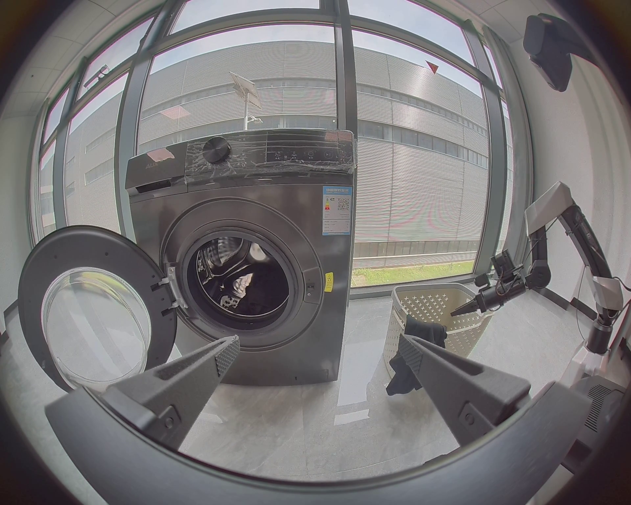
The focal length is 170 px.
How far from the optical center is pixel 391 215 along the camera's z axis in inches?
40.99

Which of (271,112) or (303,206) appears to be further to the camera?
(271,112)

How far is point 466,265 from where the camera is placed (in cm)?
131.4

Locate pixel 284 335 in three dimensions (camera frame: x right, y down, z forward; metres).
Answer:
(-0.090, 0.250, 0.475)

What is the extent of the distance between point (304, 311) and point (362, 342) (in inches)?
20.77

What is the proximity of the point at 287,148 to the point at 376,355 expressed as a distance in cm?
87.4

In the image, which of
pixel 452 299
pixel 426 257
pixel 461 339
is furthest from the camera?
pixel 426 257

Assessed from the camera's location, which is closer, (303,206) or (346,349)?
(303,206)

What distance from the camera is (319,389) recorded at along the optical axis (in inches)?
21.98

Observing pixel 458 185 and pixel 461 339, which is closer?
pixel 461 339

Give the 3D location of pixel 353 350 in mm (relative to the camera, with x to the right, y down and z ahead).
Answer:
(185, 477, 741)

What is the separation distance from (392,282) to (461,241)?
0.772m

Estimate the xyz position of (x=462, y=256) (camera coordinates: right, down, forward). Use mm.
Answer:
(1366, 39, 1269)

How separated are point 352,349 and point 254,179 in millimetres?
817

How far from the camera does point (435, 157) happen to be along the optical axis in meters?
0.961

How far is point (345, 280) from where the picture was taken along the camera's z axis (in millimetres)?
430

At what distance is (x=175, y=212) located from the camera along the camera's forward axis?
0.329 meters

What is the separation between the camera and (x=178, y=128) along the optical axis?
75.8cm

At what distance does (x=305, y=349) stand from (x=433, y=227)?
1219mm

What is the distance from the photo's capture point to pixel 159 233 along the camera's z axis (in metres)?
0.339

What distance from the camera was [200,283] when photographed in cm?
47.1

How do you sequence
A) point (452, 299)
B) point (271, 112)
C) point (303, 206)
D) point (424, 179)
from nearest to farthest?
point (303, 206) < point (452, 299) < point (271, 112) < point (424, 179)

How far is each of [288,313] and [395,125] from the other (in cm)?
121.7
